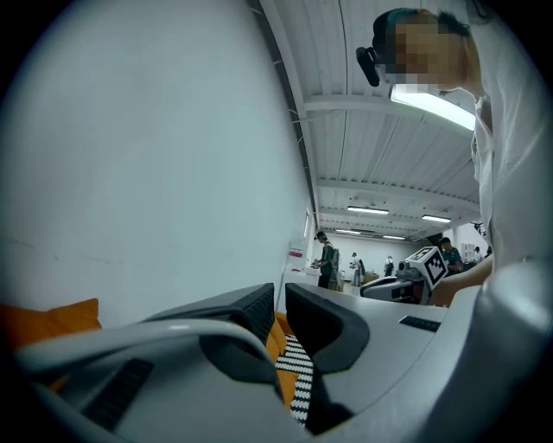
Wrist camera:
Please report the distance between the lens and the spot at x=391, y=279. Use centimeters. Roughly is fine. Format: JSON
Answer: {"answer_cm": 23}
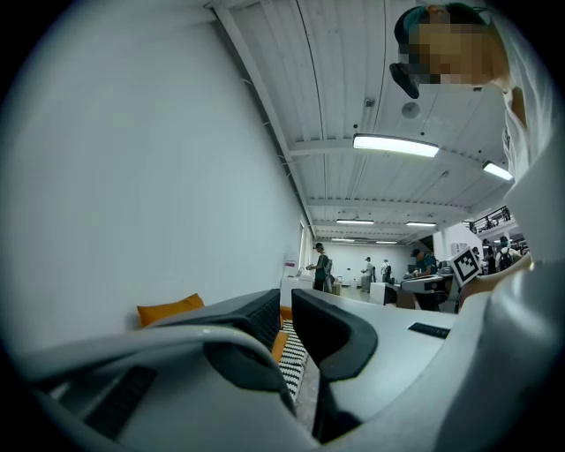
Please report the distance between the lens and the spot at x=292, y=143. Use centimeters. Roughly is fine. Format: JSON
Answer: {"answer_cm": 180}
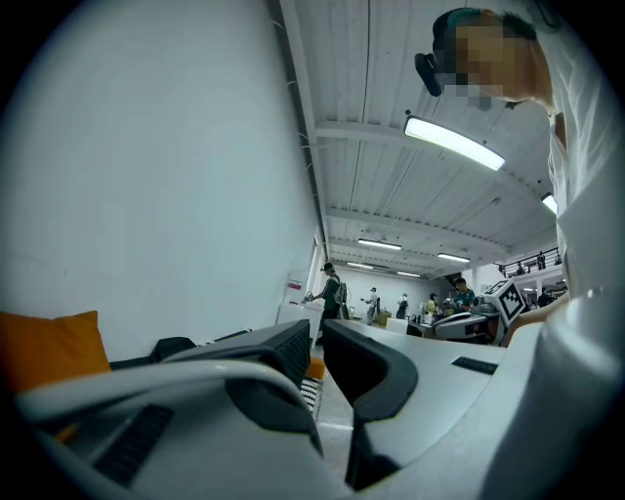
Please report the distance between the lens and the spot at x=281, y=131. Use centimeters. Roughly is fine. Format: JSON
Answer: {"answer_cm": 105}
